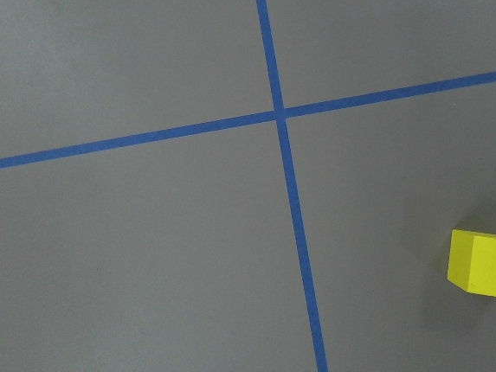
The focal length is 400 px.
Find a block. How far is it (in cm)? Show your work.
Pixel: (489, 264)
Edges: (485, 294), (494, 234)
Size in pixels = sqrt((494 - 485)^2 + (294 - 234)^2) = 61 px
True size: about 5.2 cm
Distance from the camera = focal length * true size / size in pixels = 400 * 5.2 / 61 = 34.1 cm
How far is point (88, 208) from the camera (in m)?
0.41
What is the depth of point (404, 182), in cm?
40.0
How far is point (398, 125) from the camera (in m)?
0.40
